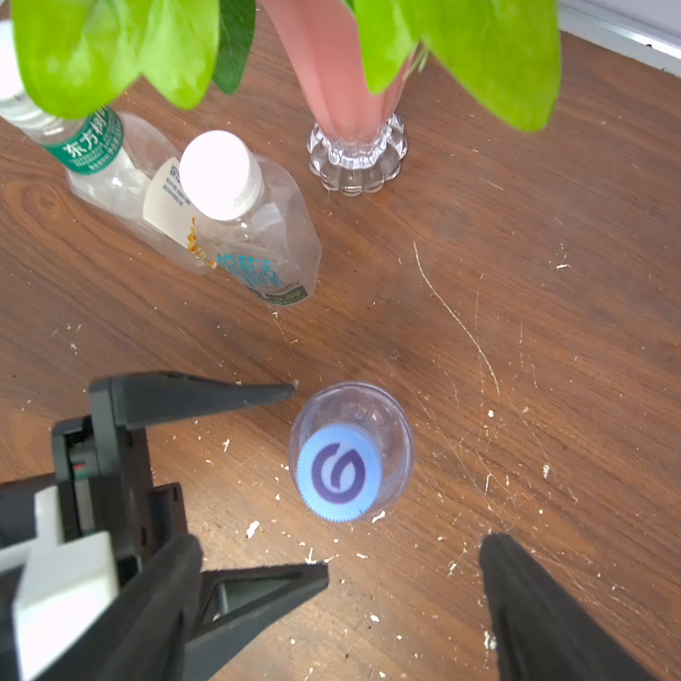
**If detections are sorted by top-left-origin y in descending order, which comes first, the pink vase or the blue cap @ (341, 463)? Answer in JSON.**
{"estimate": "the blue cap"}

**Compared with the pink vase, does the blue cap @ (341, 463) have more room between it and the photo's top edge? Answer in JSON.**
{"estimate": "yes"}

